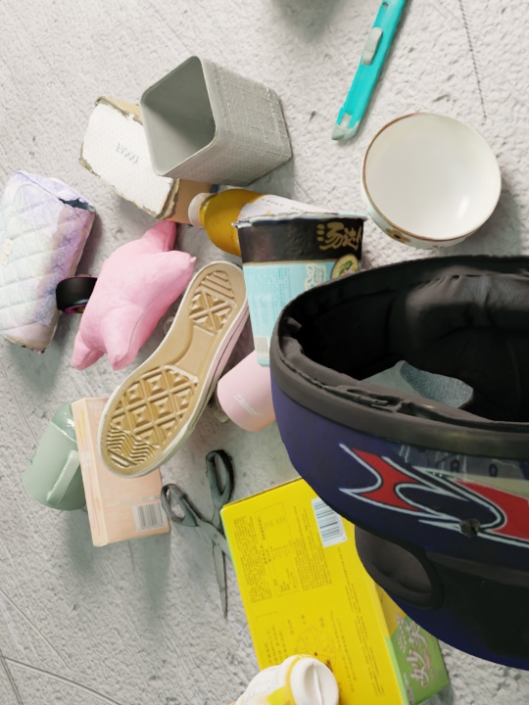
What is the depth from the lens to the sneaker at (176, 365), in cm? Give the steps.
Edges: (243, 273), (107, 469)
Real size across the view ~ 24.2 cm
Size in the image = sqrt((243 - 107)**2 + (469 - 273)**2) = 239 px
Focal length ~ 900 px
Distance from the camera = focal length * real size / size in the image = 900 * 24.2 / 239 = 91.1 cm
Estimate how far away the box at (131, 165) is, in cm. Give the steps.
Edges: (96, 100), (209, 192)
Real size across the view ~ 15.7 cm
Size in the image = sqrt((209 - 96)**2 + (192 - 100)**2) = 146 px
Distance from the camera = focal length * real size / size in the image = 900 * 15.7 / 146 = 96.8 cm
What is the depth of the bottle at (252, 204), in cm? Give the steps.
Edges: (188, 216), (324, 210)
Real size across the view ~ 12.9 cm
Size in the image = sqrt((324 - 188)**2 + (216 - 210)**2) = 136 px
Distance from the camera = focal length * real size / size in the image = 900 * 12.9 / 136 = 85.4 cm
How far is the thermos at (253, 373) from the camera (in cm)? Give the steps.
Edges: (343, 257), (246, 430)
Real size across the view ~ 18.3 cm
Size in the image = sqrt((343 - 246)**2 + (430 - 257)**2) = 198 px
Distance from the camera = focal length * real size / size in the image = 900 * 18.3 / 198 = 83.2 cm
